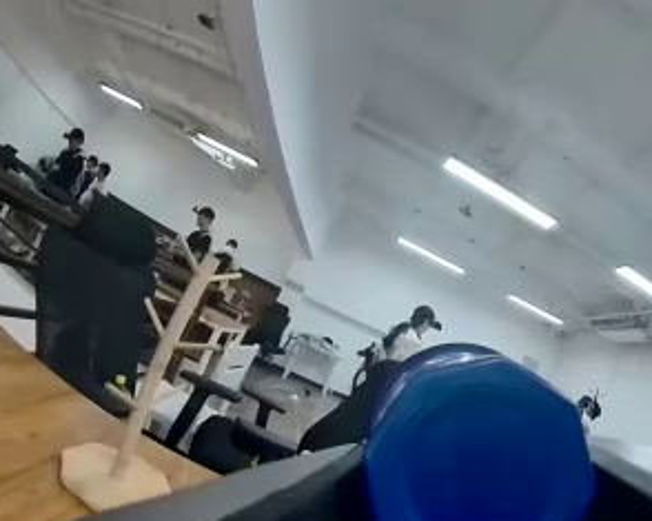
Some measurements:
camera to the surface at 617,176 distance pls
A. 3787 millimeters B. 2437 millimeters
B
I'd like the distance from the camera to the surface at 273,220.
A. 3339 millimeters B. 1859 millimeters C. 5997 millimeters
C
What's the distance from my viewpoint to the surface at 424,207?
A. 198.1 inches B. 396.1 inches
A
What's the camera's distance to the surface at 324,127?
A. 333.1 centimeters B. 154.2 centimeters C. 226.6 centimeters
A
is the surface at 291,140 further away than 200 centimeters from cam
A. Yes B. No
A
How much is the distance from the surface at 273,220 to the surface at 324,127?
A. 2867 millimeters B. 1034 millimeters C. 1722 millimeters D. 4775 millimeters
A
